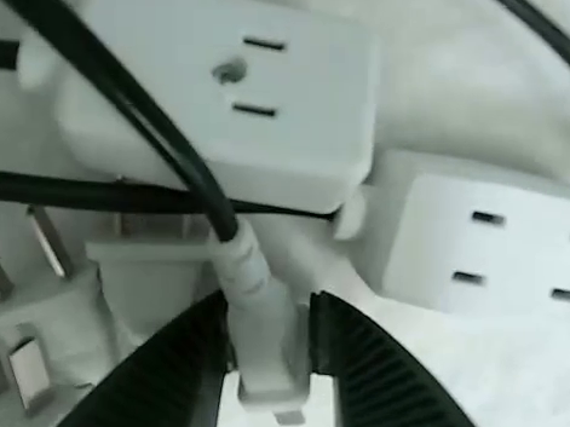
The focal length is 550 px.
Seen from the camera, the spot at <260, 364> lies at a depth of 4.3 inches.
The actual distance between the white four-slot outlet at <497, 252> and the small white plug at <258, 311> is close to 1.9 inches.
In the real scene, the spot at <139, 375> and the spot at <459, 21> are separated by 3.8 inches, point to point.
Out of the spot at <459, 21> and the spot at <383, 381>, the one further from the camera is the spot at <459, 21>.
The estimated depth of the white four-slot outlet at <497, 252> from the camera is 4.2 inches.
The vector from the spot at <260, 364> to the spot at <383, 381> has a length of 1.0 inches.
Measured from the camera, the spot at <565, 127> is 5.1 inches away.
Measured from the camera, the small white plug at <258, 311> is 4.2 inches away.
